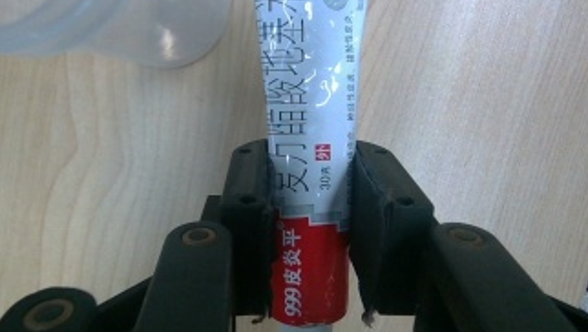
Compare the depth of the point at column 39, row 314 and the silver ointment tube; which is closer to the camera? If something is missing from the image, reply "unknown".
point at column 39, row 314

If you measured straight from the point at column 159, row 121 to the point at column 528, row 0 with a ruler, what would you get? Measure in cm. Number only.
16.6

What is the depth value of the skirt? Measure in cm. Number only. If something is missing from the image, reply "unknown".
unknown

